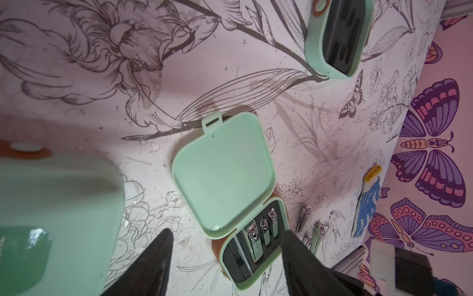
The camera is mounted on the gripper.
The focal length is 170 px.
Would a small pan to the left move the mint-green case seen at (x=314, y=38) closer to the edge of the picture? Answer: yes
Would the mint-green case seen at (x=314, y=38) be on the left or right hand side of a person looking over the camera's shoulder? Answer: right
